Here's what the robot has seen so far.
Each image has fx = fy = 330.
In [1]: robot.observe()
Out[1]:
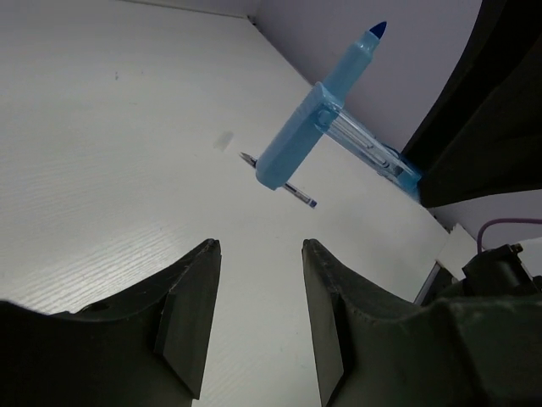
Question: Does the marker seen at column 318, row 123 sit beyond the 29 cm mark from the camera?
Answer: no

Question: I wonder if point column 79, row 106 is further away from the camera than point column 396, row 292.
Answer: no

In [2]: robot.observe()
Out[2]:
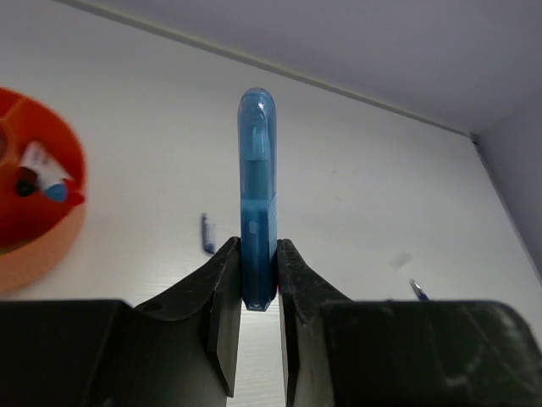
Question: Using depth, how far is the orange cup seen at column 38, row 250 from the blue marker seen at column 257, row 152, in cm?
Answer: 19.8

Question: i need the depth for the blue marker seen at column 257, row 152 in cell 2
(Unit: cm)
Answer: 11.6

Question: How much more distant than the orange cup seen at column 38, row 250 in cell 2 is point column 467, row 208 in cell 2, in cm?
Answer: 41.5

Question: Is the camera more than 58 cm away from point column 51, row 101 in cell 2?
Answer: no

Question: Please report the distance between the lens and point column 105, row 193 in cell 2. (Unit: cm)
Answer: 34.4

